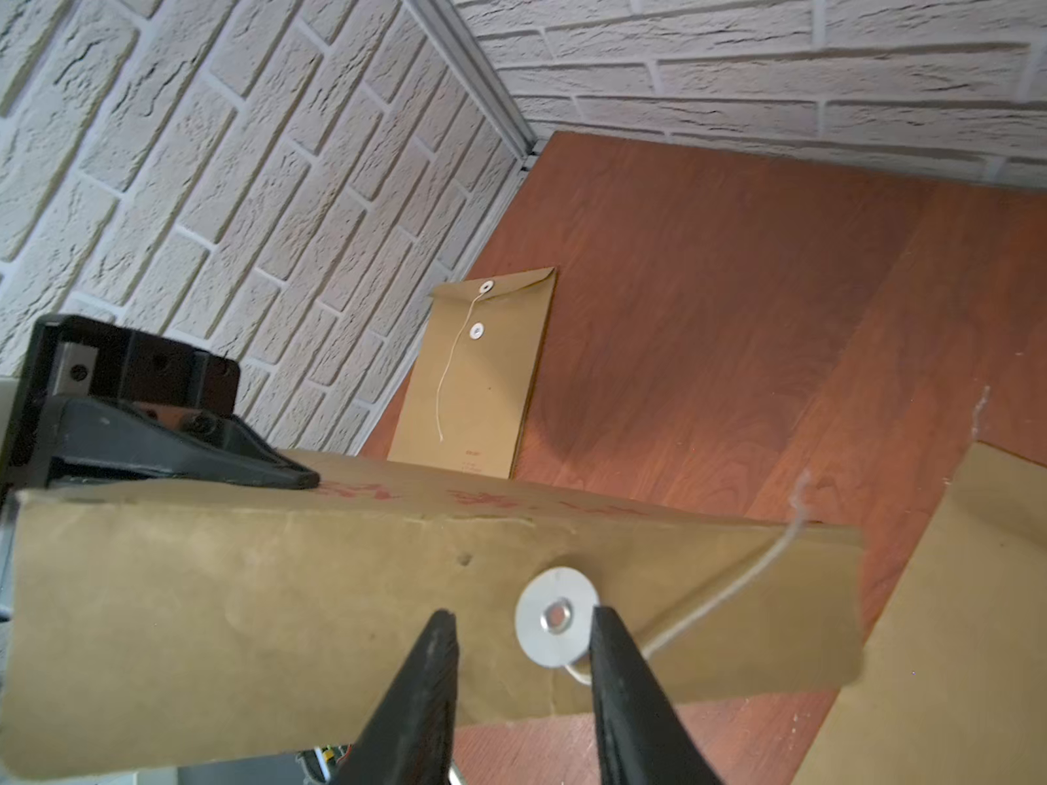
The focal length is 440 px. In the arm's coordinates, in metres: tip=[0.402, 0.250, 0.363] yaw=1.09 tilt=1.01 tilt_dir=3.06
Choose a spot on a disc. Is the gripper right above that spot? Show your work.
Disc: pixel (555, 606)
Going straight down, the gripper lands at: (748, 613)
Error right in the picture ~ -0.014 m
Error up in the picture ~ 0.005 m
Picture right, in the arm's axes = (cos(yaw), sin(yaw)) = (cos(1.09), sin(1.09)) = (0.462, 0.887)
Picture up, in the arm's axes = (-sin(yaw), cos(yaw)) = (-0.887, 0.462)
Move = error right * picture right + error up * picture up = -0.014 * (0.462, 0.887) + 0.005 * (-0.887, 0.462) = (-0.011, -0.010) m
New position = tip + move = (0.402, 0.250) + (-0.011, -0.010) = (0.391, 0.240) m
Distance to move = sqrt((-0.011)**2 + (-0.010)**2) = 0.015 m
Lined up (within 0.02 m)? 0.015 < 0.02, so yes
